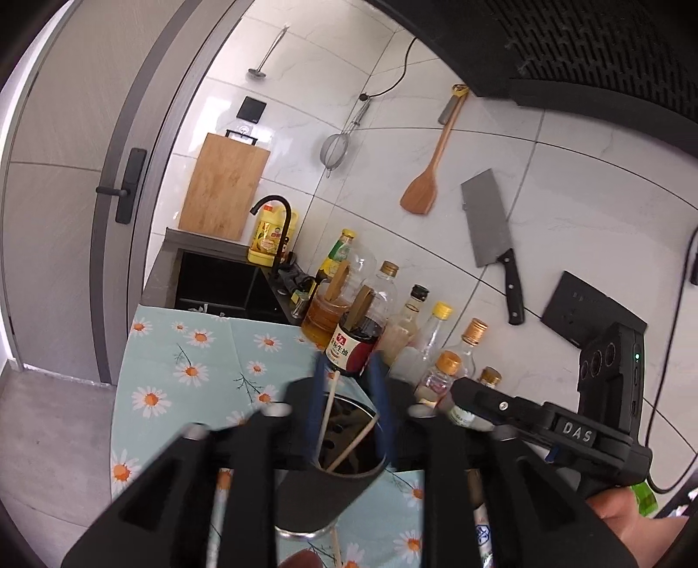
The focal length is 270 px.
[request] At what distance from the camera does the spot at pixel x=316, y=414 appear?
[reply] 85 mm
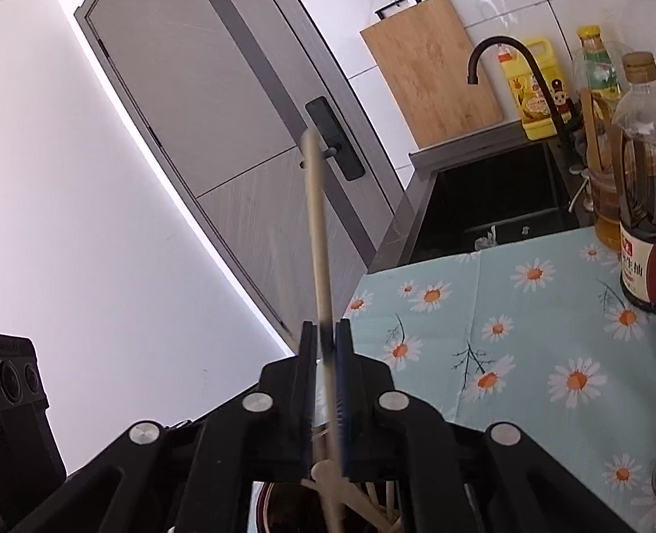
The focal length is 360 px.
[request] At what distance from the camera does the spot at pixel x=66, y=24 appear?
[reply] 1060 mm
